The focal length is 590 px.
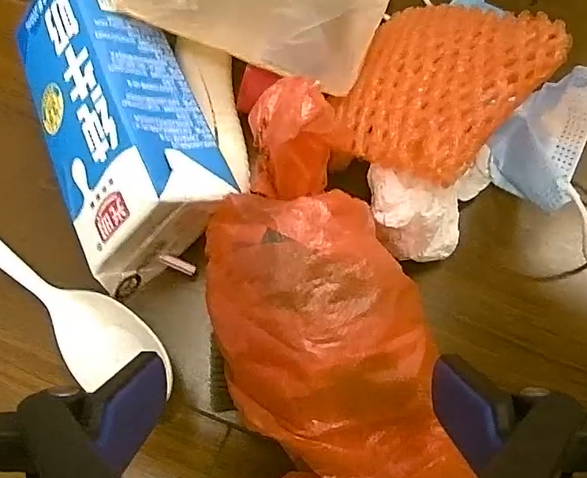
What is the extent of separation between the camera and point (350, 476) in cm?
16.1

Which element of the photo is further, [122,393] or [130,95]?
[130,95]

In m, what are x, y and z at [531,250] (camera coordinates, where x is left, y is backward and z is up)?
(-0.102, -0.239, -0.005)

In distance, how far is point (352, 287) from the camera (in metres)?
0.165

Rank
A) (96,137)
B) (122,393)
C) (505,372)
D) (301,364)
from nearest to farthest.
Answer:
(122,393)
(301,364)
(96,137)
(505,372)

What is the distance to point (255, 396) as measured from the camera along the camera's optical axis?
168 mm

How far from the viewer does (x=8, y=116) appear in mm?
239

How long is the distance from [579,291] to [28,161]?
24.4cm

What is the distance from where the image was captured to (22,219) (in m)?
0.223

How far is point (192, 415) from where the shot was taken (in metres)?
0.207

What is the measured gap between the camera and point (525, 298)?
0.759 ft

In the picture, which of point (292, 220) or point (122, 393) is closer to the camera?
point (122, 393)

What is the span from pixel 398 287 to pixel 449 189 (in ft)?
0.157

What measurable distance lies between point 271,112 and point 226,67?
72mm

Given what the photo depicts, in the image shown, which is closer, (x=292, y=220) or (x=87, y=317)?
(x=292, y=220)

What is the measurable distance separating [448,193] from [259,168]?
7.0 cm

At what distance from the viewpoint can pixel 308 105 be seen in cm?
17.3

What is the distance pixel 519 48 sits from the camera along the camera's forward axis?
0.626 feet

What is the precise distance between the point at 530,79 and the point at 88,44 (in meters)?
0.156

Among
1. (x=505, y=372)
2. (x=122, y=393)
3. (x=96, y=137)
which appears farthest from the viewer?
(x=505, y=372)

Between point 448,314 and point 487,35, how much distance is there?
4.29 inches

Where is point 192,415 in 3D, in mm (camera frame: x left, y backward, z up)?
(37, -207, -64)

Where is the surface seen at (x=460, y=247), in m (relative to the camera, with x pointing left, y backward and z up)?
(-0.069, -0.236, -0.004)
